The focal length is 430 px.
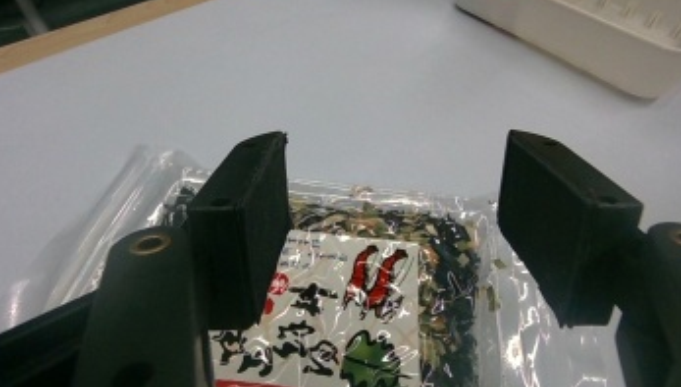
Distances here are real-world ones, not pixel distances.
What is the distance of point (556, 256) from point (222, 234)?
0.07 metres

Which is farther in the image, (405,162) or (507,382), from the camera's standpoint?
(405,162)

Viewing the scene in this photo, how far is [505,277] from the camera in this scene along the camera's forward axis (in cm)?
22.0

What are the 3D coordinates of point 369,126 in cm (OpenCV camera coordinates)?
(2.1, -4.8, 30.5)

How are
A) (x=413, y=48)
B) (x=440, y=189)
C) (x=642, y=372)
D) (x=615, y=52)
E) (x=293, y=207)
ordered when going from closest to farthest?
(x=642, y=372)
(x=293, y=207)
(x=440, y=189)
(x=615, y=52)
(x=413, y=48)

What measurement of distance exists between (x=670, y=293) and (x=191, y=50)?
1.240 feet

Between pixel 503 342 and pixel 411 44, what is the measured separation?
27.2 cm

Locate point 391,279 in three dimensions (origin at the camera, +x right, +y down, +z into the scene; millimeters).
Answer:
(26, 43, 215)

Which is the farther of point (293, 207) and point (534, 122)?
point (534, 122)

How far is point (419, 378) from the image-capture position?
184 mm

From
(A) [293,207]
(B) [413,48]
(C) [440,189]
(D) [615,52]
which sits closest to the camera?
(A) [293,207]

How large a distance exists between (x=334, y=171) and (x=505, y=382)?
154mm

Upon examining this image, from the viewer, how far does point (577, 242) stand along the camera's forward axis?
76mm

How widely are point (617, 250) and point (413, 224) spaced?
165 millimetres

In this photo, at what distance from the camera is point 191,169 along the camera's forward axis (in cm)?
27.2

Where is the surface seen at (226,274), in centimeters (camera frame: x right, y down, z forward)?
(-2.1, 1.5, 8.2)

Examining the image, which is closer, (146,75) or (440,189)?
(440,189)

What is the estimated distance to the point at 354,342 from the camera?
0.635ft

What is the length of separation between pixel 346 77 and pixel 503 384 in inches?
9.71

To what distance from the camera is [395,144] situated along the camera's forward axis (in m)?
0.29

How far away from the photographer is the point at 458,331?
0.20m

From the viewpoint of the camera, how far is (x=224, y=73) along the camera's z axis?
0.34 m

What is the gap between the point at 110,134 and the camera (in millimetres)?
299
